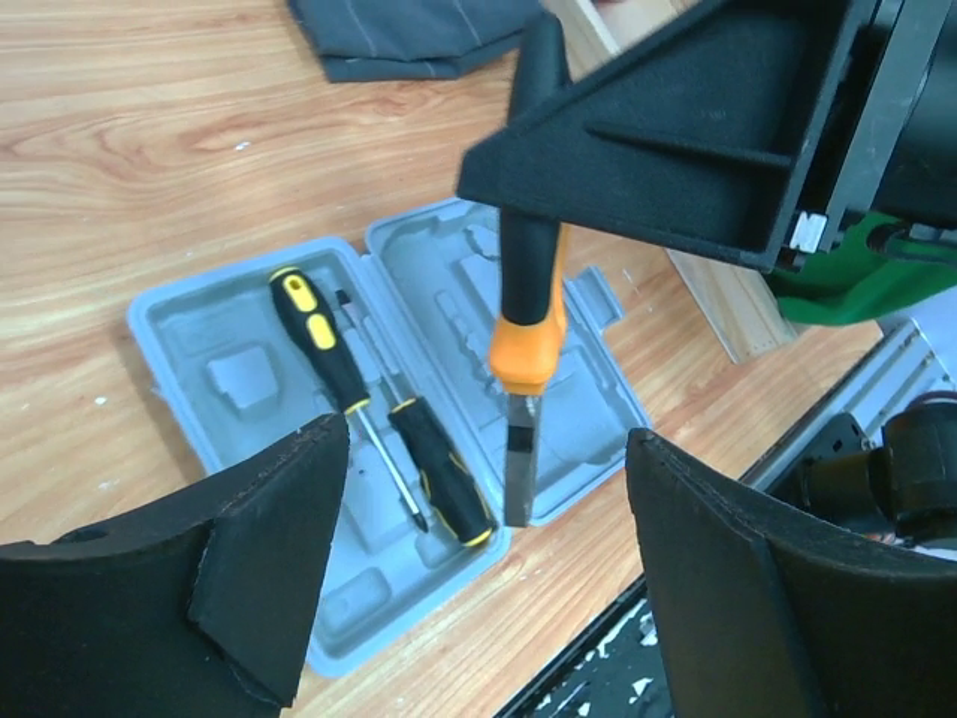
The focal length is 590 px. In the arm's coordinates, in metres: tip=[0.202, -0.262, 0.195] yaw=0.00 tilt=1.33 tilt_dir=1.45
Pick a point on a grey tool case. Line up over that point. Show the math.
Grey tool case: at (237, 385)
Where the gripper would land: (330, 531)
Offset right in the image ≈ -0.059 m
Offset up in the image ≈ 0.061 m
Image right, in the arm's axes = (cos(yaw), sin(yaw)) = (cos(0.00), sin(0.00)) = (1.000, 0.000)
Image up, in the arm's axes = (-sin(yaw), cos(yaw)) = (0.000, 1.000)
Move = offset right × image right + offset up × image up = -0.059 × (1.000, 0.000) + 0.061 × (0.000, 1.000) = (-0.059, 0.061) m
Target = tip + move = (0.202, -0.262) + (-0.059, 0.061) = (0.143, -0.201) m
Distance to move = √((-0.059)² + 0.061²) = 0.085 m
Lined up already (within 0.02 m)? 0.085 ≥ 0.02, so no
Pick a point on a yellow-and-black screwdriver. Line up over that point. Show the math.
Yellow-and-black screwdriver: at (304, 313)
Where the gripper would land: (330, 531)
Offset right in the image ≈ -0.035 m
Offset up in the image ≈ 0.101 m
Image right, in the arm's axes = (cos(yaw), sin(yaw)) = (cos(0.00), sin(0.00)) = (1.000, 0.000)
Image up, in the arm's axes = (-sin(yaw), cos(yaw)) = (0.000, 1.000)
Move = offset right × image right + offset up × image up = -0.035 × (1.000, 0.000) + 0.101 × (0.000, 1.000) = (-0.035, 0.101) m
Target = tip + move = (0.202, -0.262) + (-0.035, 0.101) = (0.167, -0.161) m
Distance to move = √((-0.035)² + 0.101²) = 0.107 m
Lined up already (within 0.02 m)? 0.107 ≥ 0.02, so no
